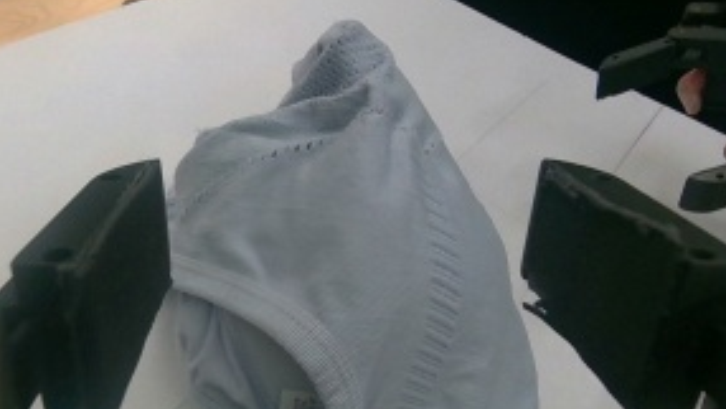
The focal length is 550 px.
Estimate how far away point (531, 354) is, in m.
0.287
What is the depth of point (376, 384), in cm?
19.9
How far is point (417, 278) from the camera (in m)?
0.197
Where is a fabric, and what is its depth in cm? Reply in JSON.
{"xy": [354, 344], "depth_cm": 18.6}
